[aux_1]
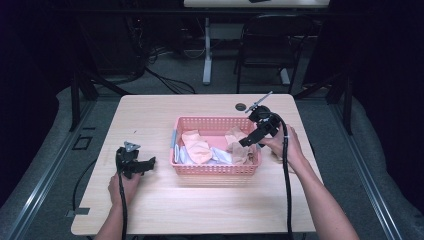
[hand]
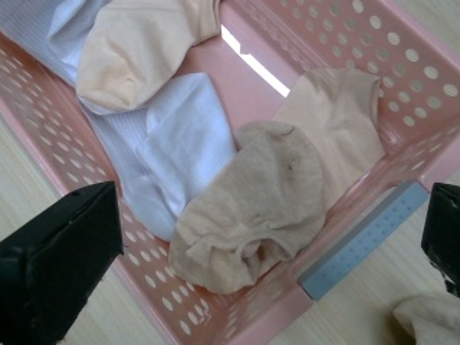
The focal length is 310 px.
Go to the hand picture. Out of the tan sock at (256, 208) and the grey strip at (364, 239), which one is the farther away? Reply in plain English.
The tan sock is more distant.

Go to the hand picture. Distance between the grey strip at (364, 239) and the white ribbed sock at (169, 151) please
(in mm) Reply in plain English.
Best guess: 140 millimetres.

